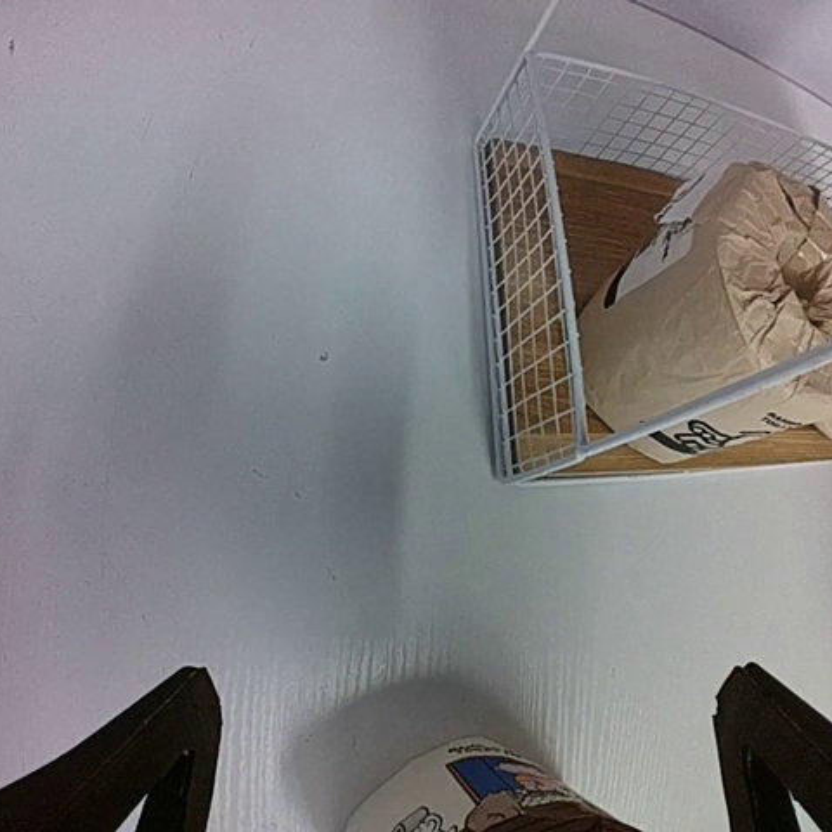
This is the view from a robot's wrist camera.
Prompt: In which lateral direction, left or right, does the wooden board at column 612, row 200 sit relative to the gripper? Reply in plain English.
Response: To center on the wooden board at column 612, row 200, the arm must translate right.

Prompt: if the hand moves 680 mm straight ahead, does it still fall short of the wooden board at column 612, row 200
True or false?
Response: False

